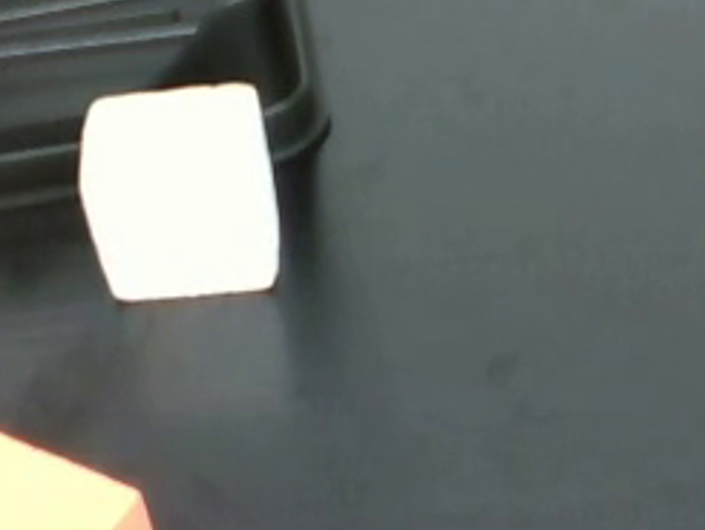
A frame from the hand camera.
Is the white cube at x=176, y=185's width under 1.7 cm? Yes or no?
no
